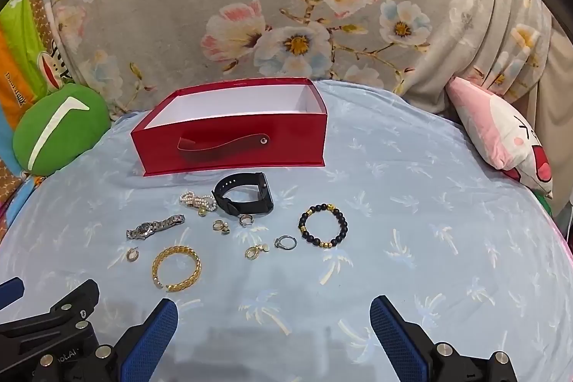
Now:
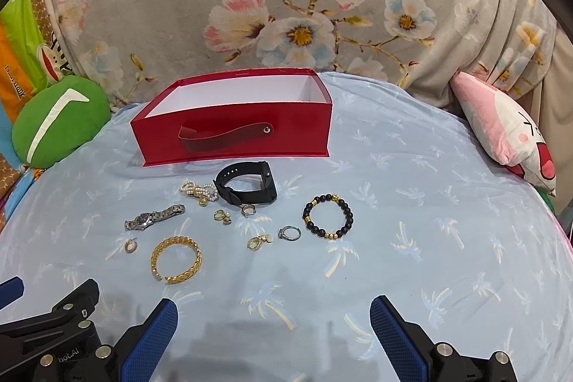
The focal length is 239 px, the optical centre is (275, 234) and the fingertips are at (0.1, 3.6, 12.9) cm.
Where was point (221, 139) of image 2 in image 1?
[219, 150]
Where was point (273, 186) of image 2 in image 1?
[270, 196]
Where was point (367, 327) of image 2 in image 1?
[361, 332]
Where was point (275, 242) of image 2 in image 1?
[271, 251]
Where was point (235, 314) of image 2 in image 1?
[233, 321]
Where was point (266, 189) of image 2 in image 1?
[263, 199]
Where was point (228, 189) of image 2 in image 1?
[226, 199]
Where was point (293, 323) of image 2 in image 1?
[289, 329]
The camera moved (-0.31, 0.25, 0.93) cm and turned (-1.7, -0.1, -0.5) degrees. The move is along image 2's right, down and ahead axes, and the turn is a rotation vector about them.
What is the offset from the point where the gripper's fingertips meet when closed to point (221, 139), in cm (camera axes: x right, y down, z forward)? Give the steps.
In image 1: (219, 150)
Lens distortion: small
Corrected for the turn = (219, 150) rotated by (1.7, 0.1, 0.5) degrees = (220, 141)
Parallax in y = 141 − 139 = 2 px, too small to triangulate
Estimated depth ≈ 31.4 cm
Right of the camera ≈ -7.6 cm
Down from the camera ≈ -13.7 cm
From the fingertips = (right, down, depth) − fingertips = (-7.6, -13.7, 31.4) − (0.1, 3.6, 12.9) = (-7.7, -17.3, 18.5) cm
Is that point where the fingertips would close? no
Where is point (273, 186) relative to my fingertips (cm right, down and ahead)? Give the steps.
In image 1: (270, 196)
Lens distortion: small
Corrected for the turn = (270, 196) rotated by (1.7, 0.1, 0.5) degrees = (271, 189)
Parallax in y = 189 − 186 = 3 px, too small to triangulate
Estimated depth ≈ 27.7 cm
Right of the camera = (x − centre x) × depth ÷ focal length = (273 − 275) × 27.7 ÷ 239 = -0.2 cm
Down from the camera = (y − centre y) × depth ÷ focal length = (186 − 234) × 27.7 ÷ 239 = -5.6 cm
From the fingertips = (right, down, depth) − fingertips = (-0.2, -5.6, 27.7) − (0.1, 3.6, 12.9) = (-0.3, -9.2, 14.8) cm
Is that point where the fingertips would close? no
